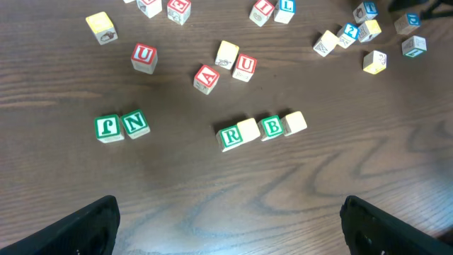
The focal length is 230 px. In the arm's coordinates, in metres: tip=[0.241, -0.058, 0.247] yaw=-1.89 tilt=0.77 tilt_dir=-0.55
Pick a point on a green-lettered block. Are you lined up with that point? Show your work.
Green-lettered block: pixel (134, 122)
Spot straight below the gripper: (189, 199)
Gap right in the image ~ -0.082 m
Gap up in the image ~ 0.100 m
Image right, in the arm's axes = (cos(yaw), sin(yaw)) = (cos(-1.89), sin(-1.89)) = (-0.314, -0.949)
Image up, in the arm's axes = (-sin(yaw), cos(yaw)) = (0.949, -0.314)
Move = gap right * image right + gap up * image up = -0.082 * (-0.314, -0.949) + 0.100 * (0.949, -0.314) = (0.121, 0.046) m
Target = tip + move = (0.241, -0.058) + (0.121, 0.046) = (0.362, -0.012) m
Distance to move = sqrt(0.121**2 + 0.046**2) = 0.129 m
Lined up (within 0.02 m)? 0.129 >= 0.02, so no
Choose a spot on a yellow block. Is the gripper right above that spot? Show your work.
Yellow block: pixel (98, 20)
Spot straight below the gripper: (189, 199)
Gap right in the image ~ -0.152 m
Gap up in the image ~ 0.254 m
Image right, in the arm's axes = (cos(yaw), sin(yaw)) = (cos(-1.89), sin(-1.89)) = (-0.314, -0.949)
Image up, in the arm's axes = (-sin(yaw), cos(yaw)) = (0.949, -0.314)
Move = gap right * image right + gap up * image up = -0.152 * (-0.314, -0.949) + 0.254 * (0.949, -0.314) = (0.289, 0.064) m
Target = tip + move = (0.241, -0.058) + (0.289, 0.064) = (0.530, 0.006) m
Distance to move = sqrt(0.289**2 + 0.064**2) = 0.296 m
Lined up (within 0.02 m)? 0.296 >= 0.02, so no
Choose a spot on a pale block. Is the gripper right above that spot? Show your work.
Pale block: pixel (245, 63)
Spot straight below the gripper: (189, 199)
Gap right in the image ~ 0.078 m
Gap up in the image ~ 0.214 m
Image right, in the arm's axes = (cos(yaw), sin(yaw)) = (cos(-1.89), sin(-1.89)) = (-0.314, -0.949)
Image up, in the arm's axes = (-sin(yaw), cos(yaw)) = (0.949, -0.314)
Move = gap right * image right + gap up * image up = 0.078 * (-0.314, -0.949) + 0.214 * (0.949, -0.314) = (0.179, -0.141) m
Target = tip + move = (0.241, -0.058) + (0.179, -0.141) = (0.420, -0.199) m
Distance to move = sqrt(0.179**2 + (-0.141)**2) = 0.228 m
Lined up (within 0.02 m)? 0.228 >= 0.02, so no
